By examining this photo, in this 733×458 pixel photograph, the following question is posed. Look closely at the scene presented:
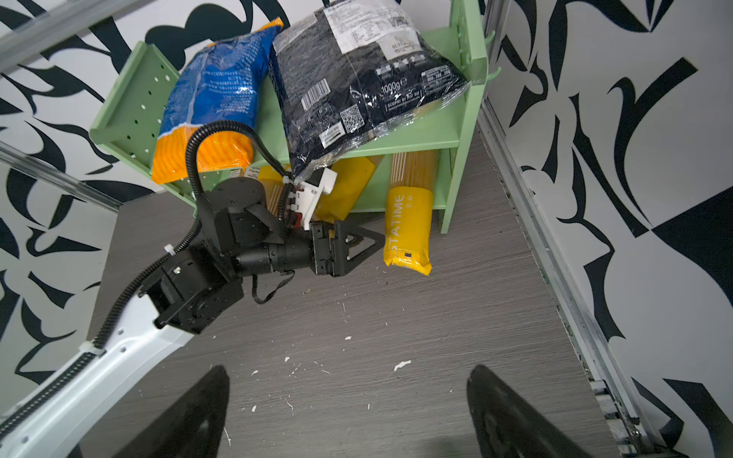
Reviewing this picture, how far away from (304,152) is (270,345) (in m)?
0.418

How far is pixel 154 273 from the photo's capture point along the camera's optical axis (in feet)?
0.891

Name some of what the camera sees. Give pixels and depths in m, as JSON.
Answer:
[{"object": "aluminium frame rail", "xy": [554, 257], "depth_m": 0.487}]

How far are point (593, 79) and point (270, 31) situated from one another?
1.543 ft

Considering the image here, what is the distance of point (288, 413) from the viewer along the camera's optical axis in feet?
1.610

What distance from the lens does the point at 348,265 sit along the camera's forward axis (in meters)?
0.324

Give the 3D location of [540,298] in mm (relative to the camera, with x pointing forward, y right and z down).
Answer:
(455, 336, 113)

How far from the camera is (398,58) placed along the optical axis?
0.912ft

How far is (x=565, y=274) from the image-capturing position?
475 mm

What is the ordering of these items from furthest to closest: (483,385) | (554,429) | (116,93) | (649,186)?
1. (116,93)
2. (649,186)
3. (483,385)
4. (554,429)

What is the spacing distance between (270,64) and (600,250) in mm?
588

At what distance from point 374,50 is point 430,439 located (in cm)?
54.0

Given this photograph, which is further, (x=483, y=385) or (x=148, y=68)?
(x=148, y=68)

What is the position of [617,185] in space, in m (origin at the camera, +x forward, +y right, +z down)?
(0.354, 0.368, -0.059)

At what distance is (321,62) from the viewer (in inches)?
12.28

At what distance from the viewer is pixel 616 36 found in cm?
30.9

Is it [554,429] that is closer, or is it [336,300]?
[554,429]

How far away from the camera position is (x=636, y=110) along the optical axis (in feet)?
1.002
